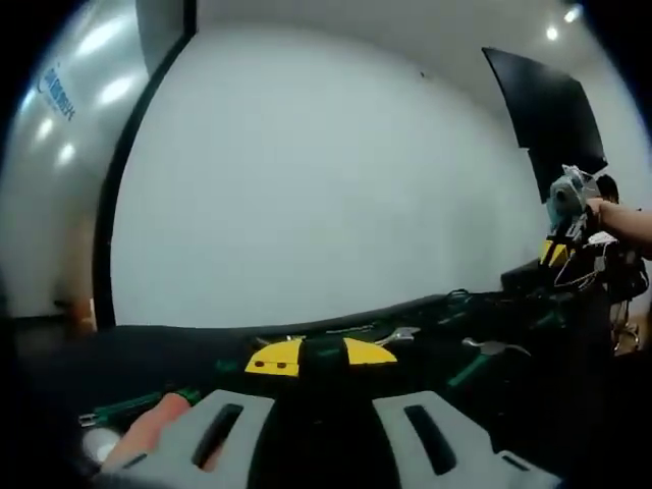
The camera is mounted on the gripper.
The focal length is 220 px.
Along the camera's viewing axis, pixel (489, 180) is 1.194 metres out.
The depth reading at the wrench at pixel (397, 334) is 0.292 metres.
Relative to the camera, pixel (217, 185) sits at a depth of 0.604 metres.
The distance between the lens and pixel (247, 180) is 0.642 metres.
